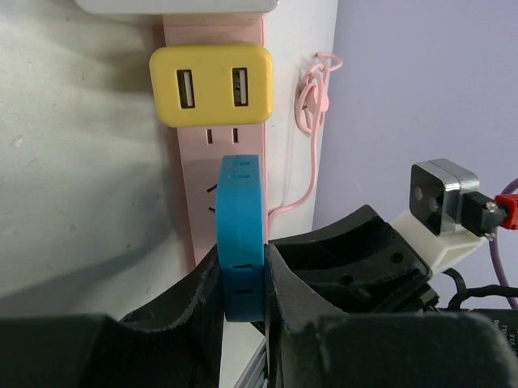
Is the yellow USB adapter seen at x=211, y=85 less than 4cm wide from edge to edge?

Yes.

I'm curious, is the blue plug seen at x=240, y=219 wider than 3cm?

No.

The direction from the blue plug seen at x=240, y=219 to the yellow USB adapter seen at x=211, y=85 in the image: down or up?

Up.

